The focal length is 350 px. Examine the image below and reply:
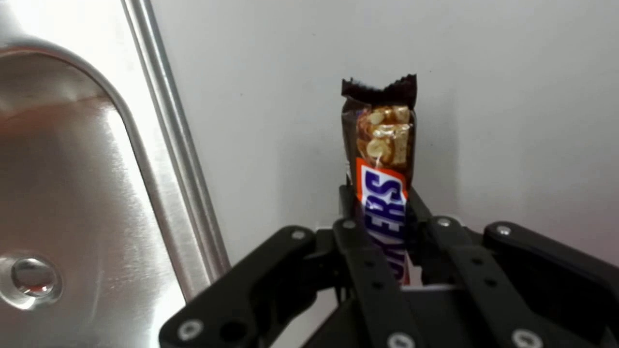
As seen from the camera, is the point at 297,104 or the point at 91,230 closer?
the point at 297,104

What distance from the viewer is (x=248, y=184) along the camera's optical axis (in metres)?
0.209

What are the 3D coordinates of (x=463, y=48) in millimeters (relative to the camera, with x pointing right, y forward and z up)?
(81, 189, 65)

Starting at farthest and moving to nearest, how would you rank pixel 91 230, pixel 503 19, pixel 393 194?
pixel 91 230
pixel 503 19
pixel 393 194

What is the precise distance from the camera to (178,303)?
231mm

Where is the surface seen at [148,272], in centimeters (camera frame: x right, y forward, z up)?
(-10.5, 22.6, -6.6)

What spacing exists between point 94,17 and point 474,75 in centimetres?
20.2

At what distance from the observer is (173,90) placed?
0.192 meters

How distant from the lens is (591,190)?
21.4cm

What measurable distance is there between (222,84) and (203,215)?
78 mm

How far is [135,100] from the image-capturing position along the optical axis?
192mm

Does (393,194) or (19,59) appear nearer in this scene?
(393,194)

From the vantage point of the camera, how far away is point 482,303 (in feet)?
0.262

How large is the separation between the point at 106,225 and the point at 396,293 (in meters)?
0.198

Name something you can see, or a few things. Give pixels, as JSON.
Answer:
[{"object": "round metal drain", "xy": [34, 277]}]

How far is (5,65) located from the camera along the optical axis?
0.187 m

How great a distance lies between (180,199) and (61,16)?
0.111 meters

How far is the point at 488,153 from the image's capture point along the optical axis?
0.206m
